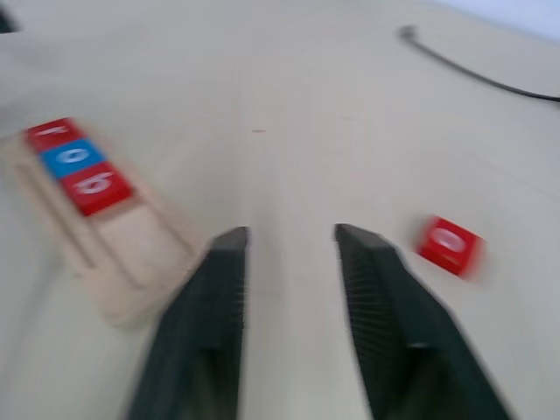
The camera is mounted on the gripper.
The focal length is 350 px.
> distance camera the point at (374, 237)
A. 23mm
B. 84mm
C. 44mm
B. 84mm
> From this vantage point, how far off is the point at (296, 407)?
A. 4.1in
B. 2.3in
A. 4.1in
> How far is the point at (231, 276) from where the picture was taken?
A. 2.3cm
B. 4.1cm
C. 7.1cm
C. 7.1cm
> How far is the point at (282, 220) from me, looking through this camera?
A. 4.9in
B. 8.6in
B. 8.6in
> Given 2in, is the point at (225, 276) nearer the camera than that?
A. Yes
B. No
B. No
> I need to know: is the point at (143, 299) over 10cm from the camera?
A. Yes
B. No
A. Yes
